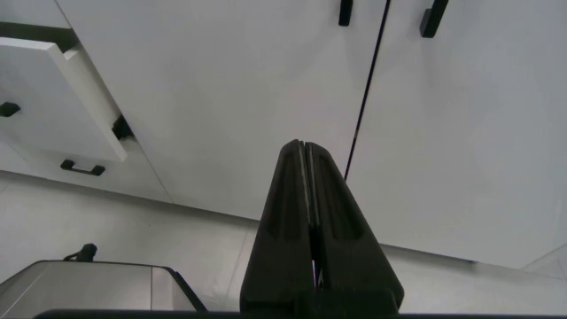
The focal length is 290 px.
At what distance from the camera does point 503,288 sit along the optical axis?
2.307ft

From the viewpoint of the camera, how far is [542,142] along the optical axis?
0.424 m

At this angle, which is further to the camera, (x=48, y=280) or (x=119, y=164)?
(x=119, y=164)

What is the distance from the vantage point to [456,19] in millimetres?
315

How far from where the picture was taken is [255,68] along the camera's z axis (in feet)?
1.295

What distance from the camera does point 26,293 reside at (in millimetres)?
471

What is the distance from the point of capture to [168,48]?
0.389 m

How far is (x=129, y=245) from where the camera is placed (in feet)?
2.513

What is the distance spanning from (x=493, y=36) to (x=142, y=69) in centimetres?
45.2

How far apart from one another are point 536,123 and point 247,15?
1.357 feet

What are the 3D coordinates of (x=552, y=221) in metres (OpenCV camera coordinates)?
(0.502, 0.119, 0.542)

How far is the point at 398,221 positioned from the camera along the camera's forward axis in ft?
2.126

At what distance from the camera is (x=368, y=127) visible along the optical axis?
451 mm

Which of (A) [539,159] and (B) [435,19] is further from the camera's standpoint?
(A) [539,159]

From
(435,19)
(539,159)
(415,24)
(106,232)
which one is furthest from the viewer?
(106,232)

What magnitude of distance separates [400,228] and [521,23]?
47.2 cm

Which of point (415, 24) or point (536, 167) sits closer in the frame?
point (415, 24)

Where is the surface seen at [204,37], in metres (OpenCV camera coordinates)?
(-0.100, -0.152, 0.369)

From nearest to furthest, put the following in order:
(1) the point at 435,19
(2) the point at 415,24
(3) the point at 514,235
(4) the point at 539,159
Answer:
1. (1) the point at 435,19
2. (2) the point at 415,24
3. (4) the point at 539,159
4. (3) the point at 514,235

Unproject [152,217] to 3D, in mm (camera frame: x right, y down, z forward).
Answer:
(-364, 168, 815)

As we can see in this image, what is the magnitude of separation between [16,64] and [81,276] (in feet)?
1.131

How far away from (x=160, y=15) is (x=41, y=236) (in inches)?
28.99

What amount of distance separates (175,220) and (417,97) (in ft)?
2.238
